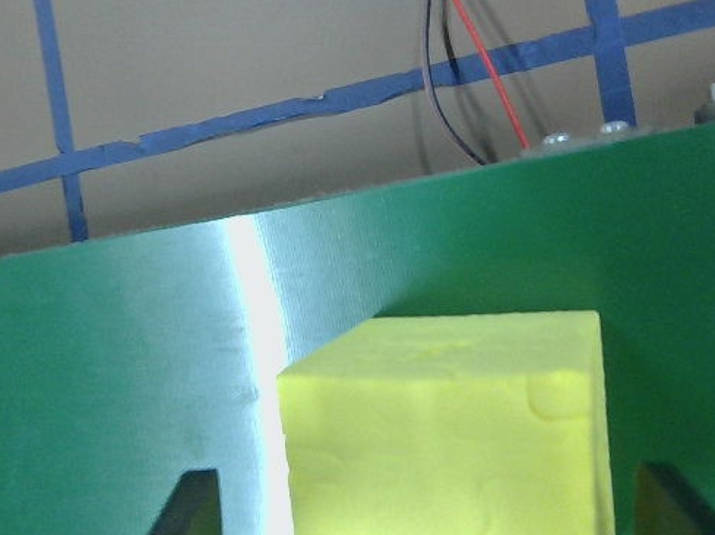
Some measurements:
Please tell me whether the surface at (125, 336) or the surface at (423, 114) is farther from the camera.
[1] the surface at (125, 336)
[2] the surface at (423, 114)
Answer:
2
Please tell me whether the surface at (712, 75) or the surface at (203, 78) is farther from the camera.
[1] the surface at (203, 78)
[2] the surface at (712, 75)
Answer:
1
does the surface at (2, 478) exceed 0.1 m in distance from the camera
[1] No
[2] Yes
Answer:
2
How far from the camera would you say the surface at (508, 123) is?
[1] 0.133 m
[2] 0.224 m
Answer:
2
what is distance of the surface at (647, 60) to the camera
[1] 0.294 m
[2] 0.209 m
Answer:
2
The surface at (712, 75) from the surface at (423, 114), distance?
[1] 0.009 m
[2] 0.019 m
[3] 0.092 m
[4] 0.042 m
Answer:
3
